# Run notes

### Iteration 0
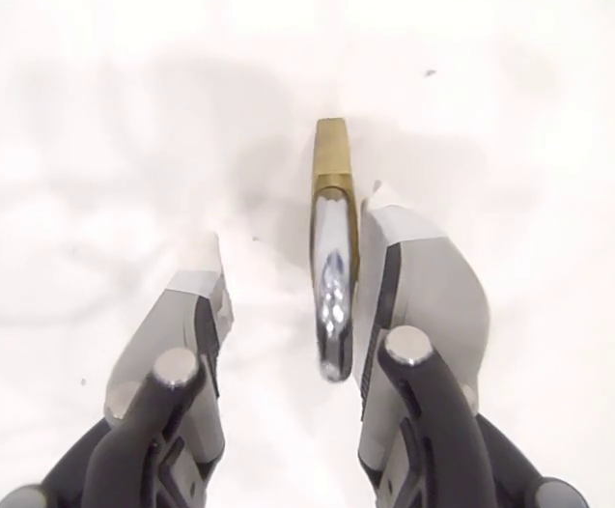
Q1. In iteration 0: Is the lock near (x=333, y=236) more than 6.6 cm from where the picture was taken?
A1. yes


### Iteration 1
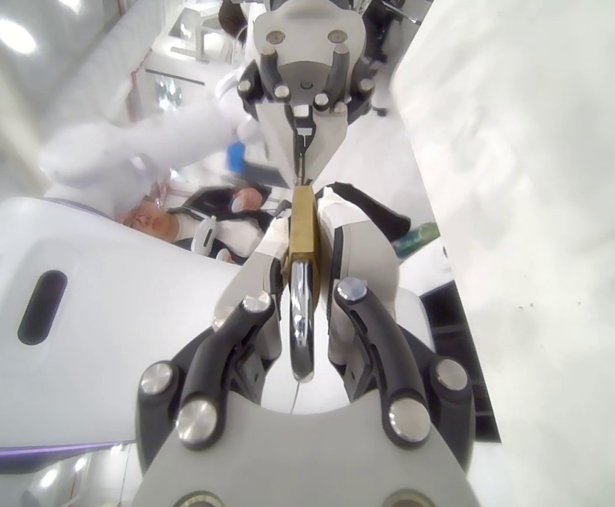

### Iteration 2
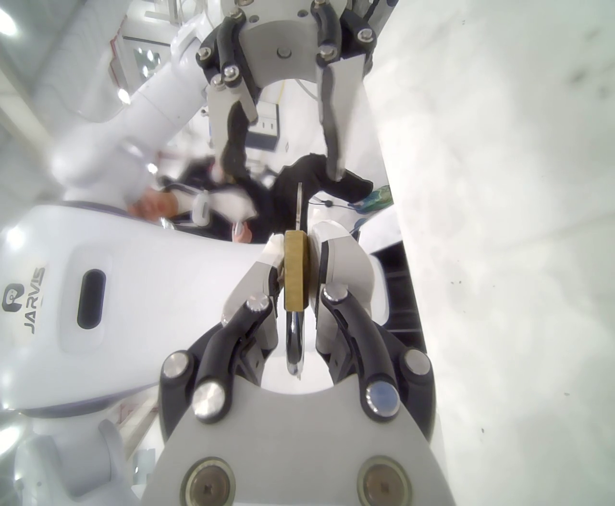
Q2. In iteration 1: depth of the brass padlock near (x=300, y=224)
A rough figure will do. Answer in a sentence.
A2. The brass padlock near (x=300, y=224) sits about 11 cm away.

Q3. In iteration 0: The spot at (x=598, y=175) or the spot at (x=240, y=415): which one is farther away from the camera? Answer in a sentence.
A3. The spot at (x=240, y=415) is further.

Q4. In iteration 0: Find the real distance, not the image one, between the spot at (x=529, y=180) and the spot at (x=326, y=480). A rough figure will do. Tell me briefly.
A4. Close to 19 cm.

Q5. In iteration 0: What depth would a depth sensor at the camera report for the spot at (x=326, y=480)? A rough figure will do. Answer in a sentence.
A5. The spot at (x=326, y=480) sits about 25 cm away.

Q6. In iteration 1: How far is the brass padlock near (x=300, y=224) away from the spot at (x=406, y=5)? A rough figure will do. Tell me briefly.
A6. Close to 185 cm.

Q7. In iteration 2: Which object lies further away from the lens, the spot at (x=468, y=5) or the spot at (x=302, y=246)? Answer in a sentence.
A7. That would be the spot at (x=468, y=5).

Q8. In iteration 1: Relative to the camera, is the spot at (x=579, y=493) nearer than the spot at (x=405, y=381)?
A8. no

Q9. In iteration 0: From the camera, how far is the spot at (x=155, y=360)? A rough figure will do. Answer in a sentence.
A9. Its depth is about 9 cm.

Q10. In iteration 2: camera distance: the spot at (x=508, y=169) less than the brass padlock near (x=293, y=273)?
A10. no

